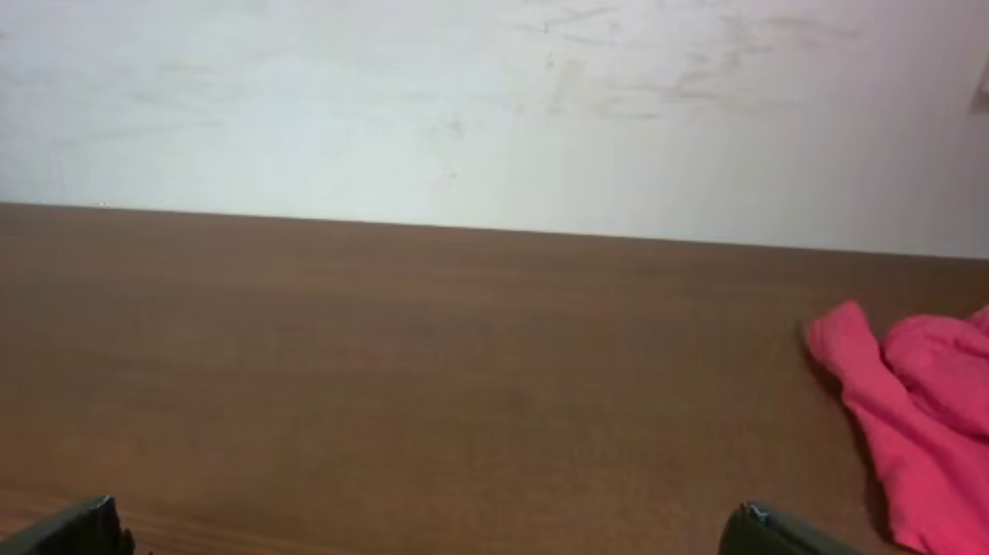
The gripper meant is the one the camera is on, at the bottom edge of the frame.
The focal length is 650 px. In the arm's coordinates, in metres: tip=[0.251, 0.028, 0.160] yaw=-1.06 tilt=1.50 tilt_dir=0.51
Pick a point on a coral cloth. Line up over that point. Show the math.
Coral cloth: pixel (956, 398)
Spot straight below the gripper: below the image
Error right in the image ≈ 0.298 m
Error up in the image ≈ 0.225 m
Image right, in the arm's axes = (cos(yaw), sin(yaw)) = (cos(-1.06), sin(-1.06)) = (0.489, -0.872)
Image up, in the arm's axes = (-sin(yaw), cos(yaw)) = (0.872, 0.489)
Move = error right × image right + error up × image up = 0.298 × (0.489, -0.872) + 0.225 × (0.872, 0.489) = (0.342, -0.150) m
Goal = tip + move = (0.251, 0.028) + (0.342, -0.150) = (0.593, -0.122) m
Distance to move = √(0.342² + (-0.150)²) = 0.373 m
Lined up before moving (within 0.02 m)? 0.373 ≥ 0.02, so no
